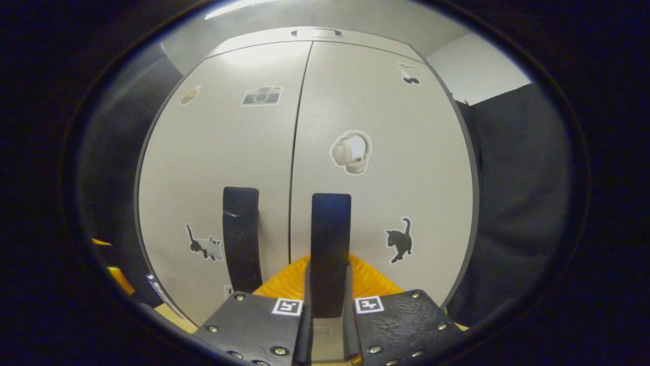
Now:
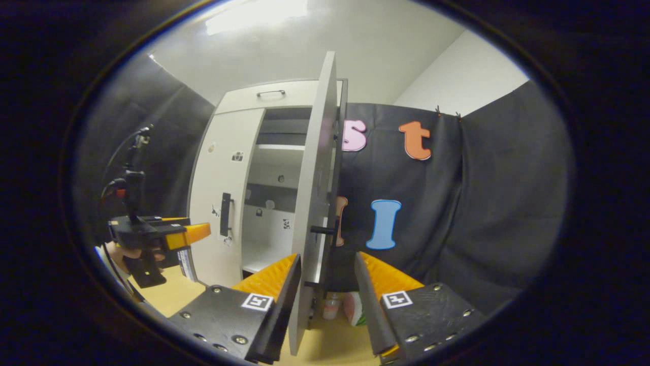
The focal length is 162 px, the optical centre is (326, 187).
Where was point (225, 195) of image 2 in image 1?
[223, 186]
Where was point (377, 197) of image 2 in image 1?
hidden
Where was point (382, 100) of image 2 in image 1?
hidden
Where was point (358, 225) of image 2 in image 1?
hidden
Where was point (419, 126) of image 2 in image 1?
hidden
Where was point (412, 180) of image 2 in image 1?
hidden
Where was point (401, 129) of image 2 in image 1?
hidden
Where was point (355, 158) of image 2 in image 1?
hidden
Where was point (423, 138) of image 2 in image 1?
hidden
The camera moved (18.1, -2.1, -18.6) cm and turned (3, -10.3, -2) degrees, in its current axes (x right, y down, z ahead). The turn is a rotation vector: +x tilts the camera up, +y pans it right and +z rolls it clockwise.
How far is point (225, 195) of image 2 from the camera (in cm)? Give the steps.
Match in image 1: (223, 186)
Lens distortion: too large to triangulate
Depth by eye ≈ 39.9 cm
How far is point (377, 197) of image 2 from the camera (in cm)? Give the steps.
Match in image 1: hidden, so can't triangulate
Depth by eye ≈ 78.1 cm
